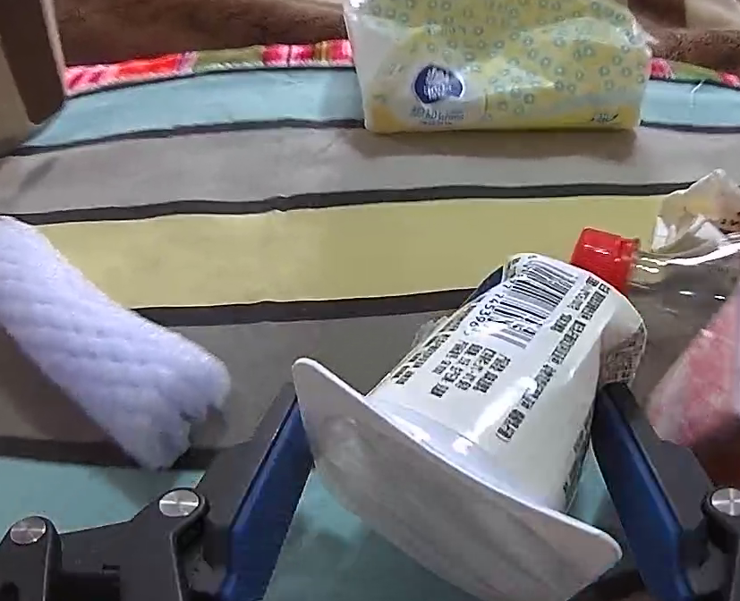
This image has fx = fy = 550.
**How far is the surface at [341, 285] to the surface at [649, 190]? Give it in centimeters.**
14.3

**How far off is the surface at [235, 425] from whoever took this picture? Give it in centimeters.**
15.6

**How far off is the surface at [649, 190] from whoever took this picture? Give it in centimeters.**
21.8

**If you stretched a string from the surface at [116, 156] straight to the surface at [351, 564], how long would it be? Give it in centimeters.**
19.9

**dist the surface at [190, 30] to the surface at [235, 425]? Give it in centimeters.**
34.0

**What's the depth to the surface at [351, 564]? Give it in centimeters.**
13.2

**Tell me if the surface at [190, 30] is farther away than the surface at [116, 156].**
yes

